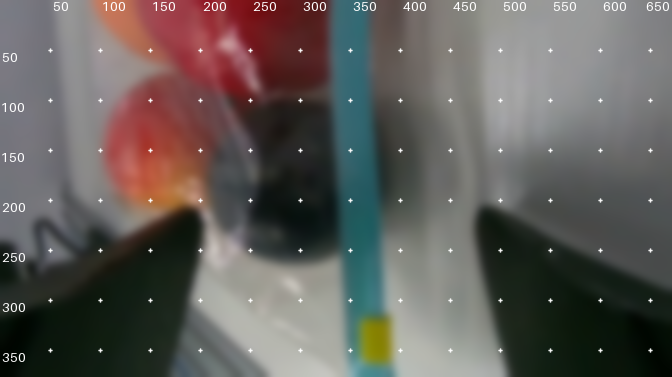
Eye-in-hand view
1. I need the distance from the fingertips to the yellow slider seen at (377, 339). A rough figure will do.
4 cm
